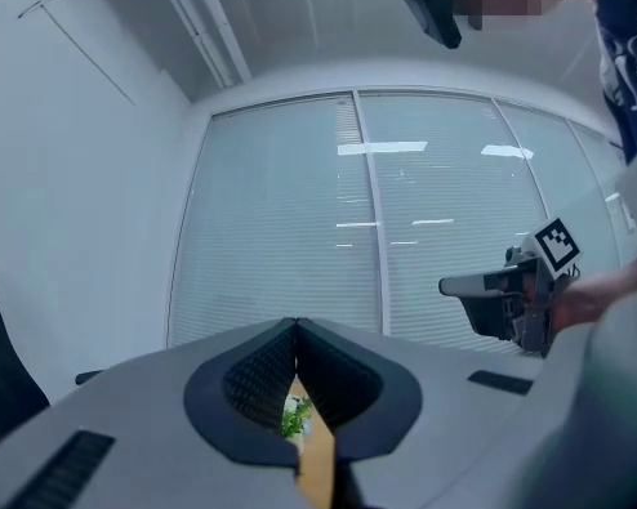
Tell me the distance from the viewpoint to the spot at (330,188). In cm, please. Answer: 96.0
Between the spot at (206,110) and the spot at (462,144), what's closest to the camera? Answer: spot at (462,144)
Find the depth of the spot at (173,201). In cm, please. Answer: 102.8
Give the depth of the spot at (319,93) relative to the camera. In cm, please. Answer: 106.2
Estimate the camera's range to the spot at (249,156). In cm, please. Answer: 105.8
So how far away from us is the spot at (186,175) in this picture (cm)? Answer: 106.0
